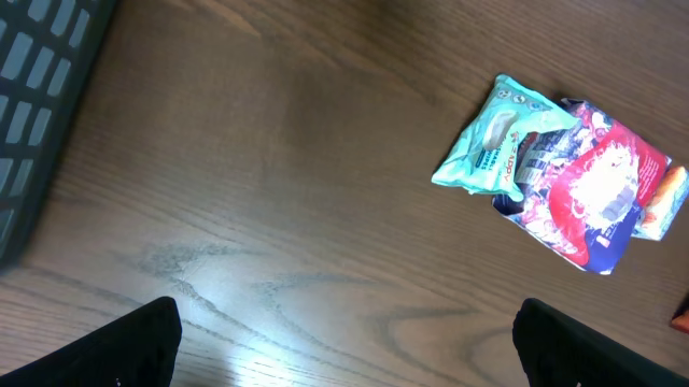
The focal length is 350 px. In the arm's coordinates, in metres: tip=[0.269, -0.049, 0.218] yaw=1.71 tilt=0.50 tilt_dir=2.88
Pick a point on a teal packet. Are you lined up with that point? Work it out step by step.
Teal packet: pixel (518, 113)
Where the gripper would land: (293, 230)
Gap right in the image ≈ 0.192 m
Gap up in the image ≈ 0.105 m
Image right, in the arm's axes = (cos(yaw), sin(yaw)) = (cos(1.71), sin(1.71)) = (-0.139, 0.990)
Image up, in the arm's axes = (-sin(yaw), cos(yaw)) = (-0.990, -0.139)
Move = gap right × image right + gap up × image up = 0.192 × (-0.139, 0.990) + 0.105 × (-0.990, -0.139) = (-0.131, 0.175) m
Goal = tip + move = (0.269, -0.049) + (-0.131, 0.175) = (0.138, 0.126) m
Length of the move = √((-0.131)² + 0.175²) = 0.219 m
Lined up (within 0.02 m)? 0.219 ≥ 0.02, so no
